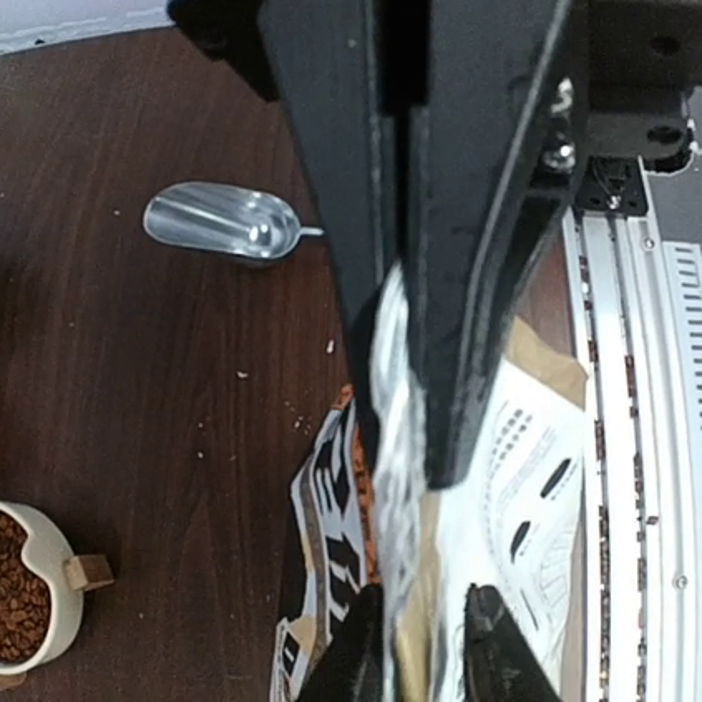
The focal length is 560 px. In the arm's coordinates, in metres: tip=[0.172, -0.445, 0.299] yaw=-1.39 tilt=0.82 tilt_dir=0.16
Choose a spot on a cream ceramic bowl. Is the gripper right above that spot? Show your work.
Cream ceramic bowl: at (45, 553)
Spot straight below the gripper: (428, 611)
Gap right in the image: about -0.246 m
Gap up in the image: about -0.020 m (measured in the arm's xy plane; from this camera angle, the point appears above the landing spot)
Image right, in the arm's axes = (cos(yaw), sin(yaw)) = (cos(-1.39), sin(-1.39)) = (0.180, -0.984)
Image up, in the arm's axes = (-sin(yaw), cos(yaw)) = (0.984, 0.180)
Move = gap right * image right + gap up * image up = -0.246 * (0.180, -0.984) + (-0.020) * (0.984, 0.180) = (-0.064, 0.238) m
Goal = tip + move = (0.172, -0.445) + (-0.064, 0.238) = (0.108, -0.207) m
Distance to move = sqrt((-0.064)^2 + 0.238^2) = 0.246 m
Lined up (within 0.02 m)? 0.246 >= 0.02, so no
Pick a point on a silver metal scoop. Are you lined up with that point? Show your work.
Silver metal scoop: at (248, 224)
Spot straight below the gripper: (428, 611)
Gap right in the image: about -0.125 m
Gap up in the image: about 0.225 m
Image right, in the arm's axes = (cos(yaw), sin(yaw)) = (cos(-1.39), sin(-1.39)) = (0.180, -0.984)
Image up, in the arm's axes = (-sin(yaw), cos(yaw)) = (0.984, 0.180)
Move = gap right * image right + gap up * image up = -0.125 * (0.180, -0.984) + 0.225 * (0.984, 0.180) = (0.199, 0.164) m
Goal = tip + move = (0.172, -0.445) + (0.199, 0.164) = (0.371, -0.281) m
Distance to move = sqrt(0.199^2 + 0.164^2) = 0.258 m
Lined up (within 0.02 m)? 0.258 >= 0.02, so no
